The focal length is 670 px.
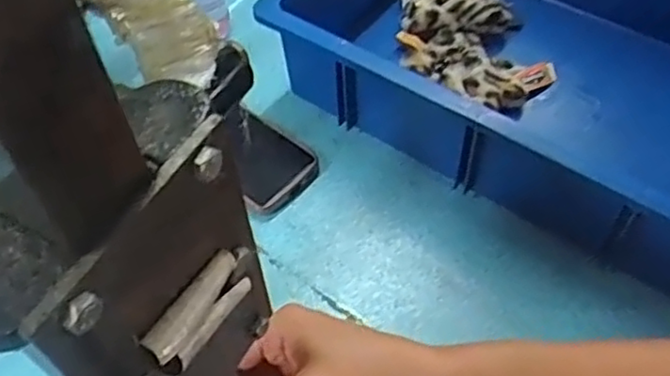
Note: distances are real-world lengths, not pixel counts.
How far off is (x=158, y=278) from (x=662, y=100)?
90.6 cm

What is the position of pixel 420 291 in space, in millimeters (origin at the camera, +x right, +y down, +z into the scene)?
(70, 85, 552)

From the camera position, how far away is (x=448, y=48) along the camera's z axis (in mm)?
686

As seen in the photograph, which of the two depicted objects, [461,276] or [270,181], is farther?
[270,181]

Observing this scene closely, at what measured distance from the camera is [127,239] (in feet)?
0.587

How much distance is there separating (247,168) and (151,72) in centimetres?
38.9

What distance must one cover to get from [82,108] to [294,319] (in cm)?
24.4

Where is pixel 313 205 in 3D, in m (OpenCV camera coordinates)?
(-0.019, 0.016, 0.611)

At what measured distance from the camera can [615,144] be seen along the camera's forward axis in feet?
3.558

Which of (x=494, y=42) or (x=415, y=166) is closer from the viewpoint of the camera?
(x=415, y=166)

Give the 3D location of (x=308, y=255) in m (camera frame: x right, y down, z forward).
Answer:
(-0.023, 0.058, 0.576)

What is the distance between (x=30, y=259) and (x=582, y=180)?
3.499 feet

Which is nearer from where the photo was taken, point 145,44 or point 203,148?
point 203,148

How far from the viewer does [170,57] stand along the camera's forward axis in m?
0.274

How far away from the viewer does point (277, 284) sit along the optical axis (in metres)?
0.561

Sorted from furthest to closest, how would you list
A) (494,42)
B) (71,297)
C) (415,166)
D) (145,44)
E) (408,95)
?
(494,42) → (415,166) → (408,95) → (145,44) → (71,297)

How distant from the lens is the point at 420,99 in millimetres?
554

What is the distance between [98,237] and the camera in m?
0.171

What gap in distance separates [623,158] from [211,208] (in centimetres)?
99.2

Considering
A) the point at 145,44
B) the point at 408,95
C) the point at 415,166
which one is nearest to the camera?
the point at 145,44

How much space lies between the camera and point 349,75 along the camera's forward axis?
0.583 meters

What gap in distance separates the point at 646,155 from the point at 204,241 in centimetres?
96.6

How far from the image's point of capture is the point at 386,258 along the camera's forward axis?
1.875 feet
